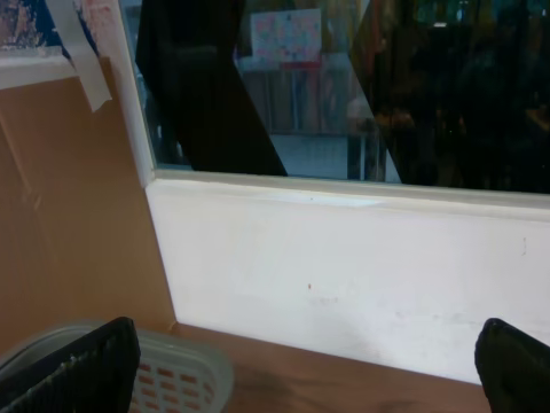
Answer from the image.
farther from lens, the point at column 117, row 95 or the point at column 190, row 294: the point at column 190, row 294
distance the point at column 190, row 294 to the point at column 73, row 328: 36.0 cm
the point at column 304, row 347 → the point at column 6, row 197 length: 59.9 cm
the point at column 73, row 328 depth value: 52.2 cm
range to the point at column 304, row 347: 80.3 cm
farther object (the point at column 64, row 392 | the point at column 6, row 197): the point at column 6, row 197
